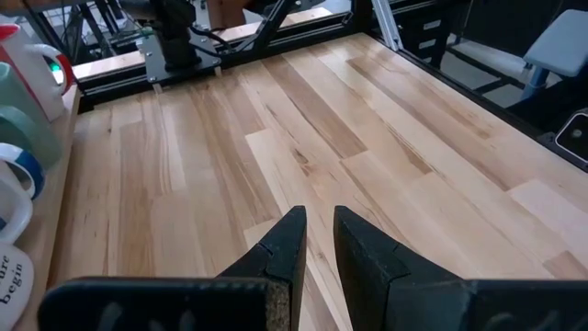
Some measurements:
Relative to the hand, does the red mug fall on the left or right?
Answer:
left
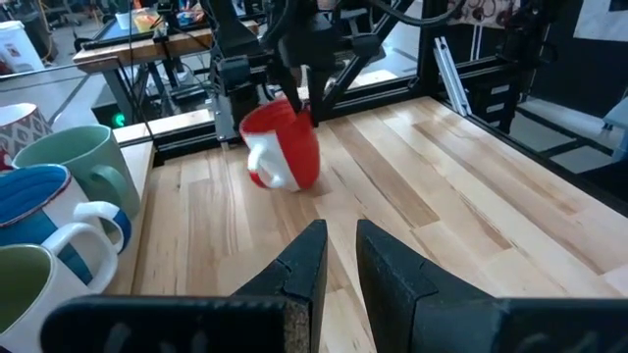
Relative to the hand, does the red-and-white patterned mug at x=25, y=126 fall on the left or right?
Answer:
left
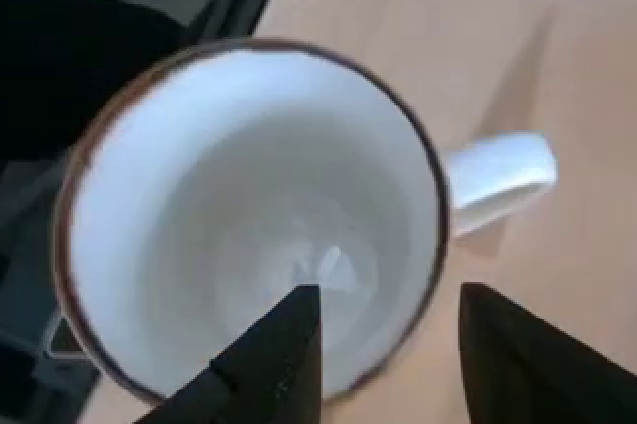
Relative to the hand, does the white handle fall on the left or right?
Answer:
right
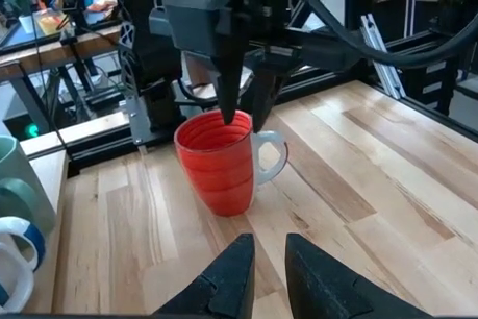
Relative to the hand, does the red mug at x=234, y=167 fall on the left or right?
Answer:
left
